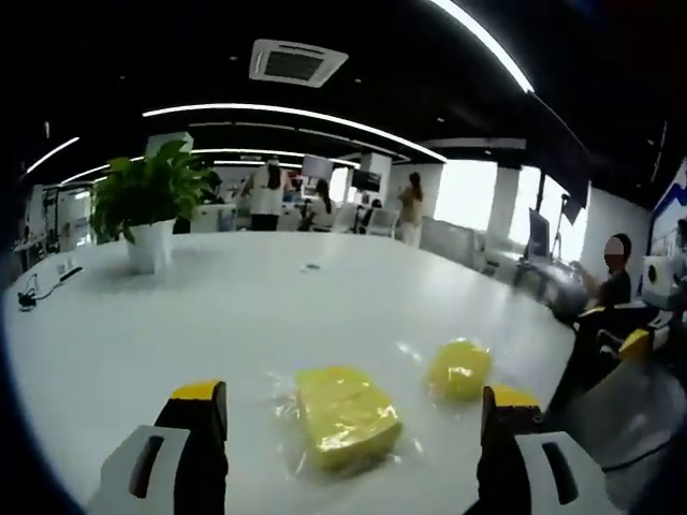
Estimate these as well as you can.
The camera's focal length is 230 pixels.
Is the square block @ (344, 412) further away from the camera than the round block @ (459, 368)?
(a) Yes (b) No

b

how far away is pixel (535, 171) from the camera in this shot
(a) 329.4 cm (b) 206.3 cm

a

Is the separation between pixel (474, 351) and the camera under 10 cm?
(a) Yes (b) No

b

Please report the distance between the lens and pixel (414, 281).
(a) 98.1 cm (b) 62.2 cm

b

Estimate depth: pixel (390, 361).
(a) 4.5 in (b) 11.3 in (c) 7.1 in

b

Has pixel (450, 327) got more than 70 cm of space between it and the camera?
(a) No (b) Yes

a

